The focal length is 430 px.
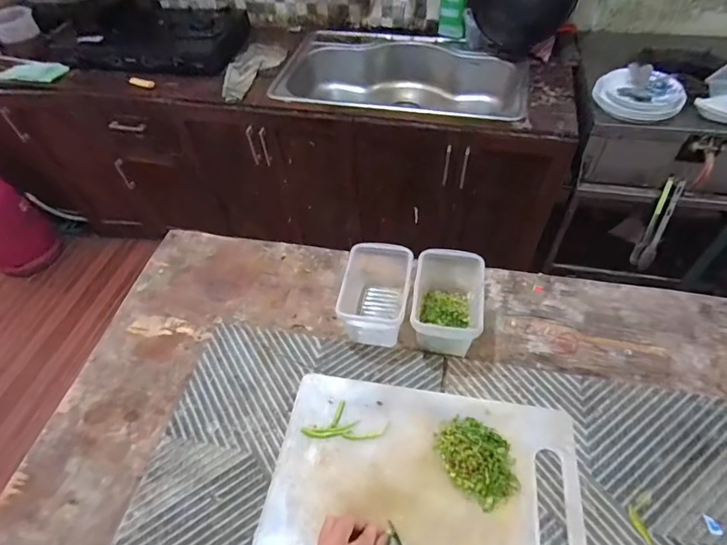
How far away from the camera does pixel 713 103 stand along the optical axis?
44.24 inches

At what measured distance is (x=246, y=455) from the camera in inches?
24.05

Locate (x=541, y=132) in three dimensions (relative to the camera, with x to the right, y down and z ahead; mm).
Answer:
(498, -394, 1206)

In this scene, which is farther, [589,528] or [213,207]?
[213,207]

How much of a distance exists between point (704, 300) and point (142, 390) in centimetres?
94.7

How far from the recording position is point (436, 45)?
161.0 centimetres

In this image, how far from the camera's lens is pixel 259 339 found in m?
0.736

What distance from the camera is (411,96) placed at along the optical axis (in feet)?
5.736

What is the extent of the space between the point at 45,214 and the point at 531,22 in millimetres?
2231

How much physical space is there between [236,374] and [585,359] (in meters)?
0.551

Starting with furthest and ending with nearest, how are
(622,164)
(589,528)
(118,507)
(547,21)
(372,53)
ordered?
1. (372,53)
2. (547,21)
3. (622,164)
4. (118,507)
5. (589,528)

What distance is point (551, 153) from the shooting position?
1.257 meters

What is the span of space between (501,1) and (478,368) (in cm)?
130.6

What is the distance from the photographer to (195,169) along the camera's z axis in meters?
1.778

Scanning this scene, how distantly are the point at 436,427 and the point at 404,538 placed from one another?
146mm

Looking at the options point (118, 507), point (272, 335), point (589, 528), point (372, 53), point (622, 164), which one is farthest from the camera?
point (372, 53)

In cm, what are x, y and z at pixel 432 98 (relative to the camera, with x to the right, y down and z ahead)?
(27.9, -70.4, 173.6)

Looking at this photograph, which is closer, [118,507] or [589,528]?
[589,528]

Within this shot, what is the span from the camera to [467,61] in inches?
62.74

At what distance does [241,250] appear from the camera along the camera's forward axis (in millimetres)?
874

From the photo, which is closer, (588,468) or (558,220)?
(588,468)

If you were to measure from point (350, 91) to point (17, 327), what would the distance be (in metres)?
1.761

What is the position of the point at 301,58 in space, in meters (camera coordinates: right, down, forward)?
(-0.229, -0.789, 1.586)
